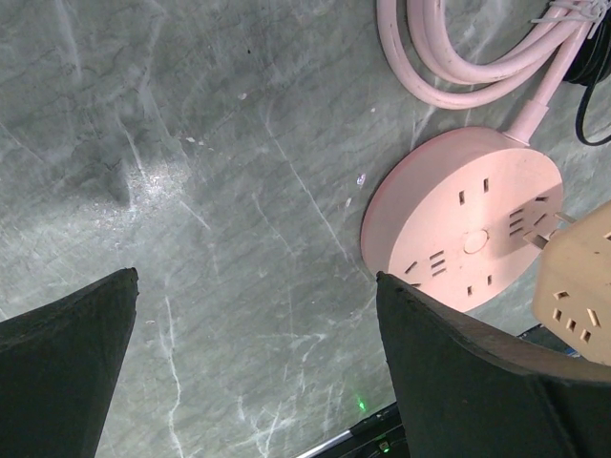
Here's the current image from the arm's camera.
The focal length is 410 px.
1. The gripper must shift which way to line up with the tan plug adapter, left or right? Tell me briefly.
Right, that's it.
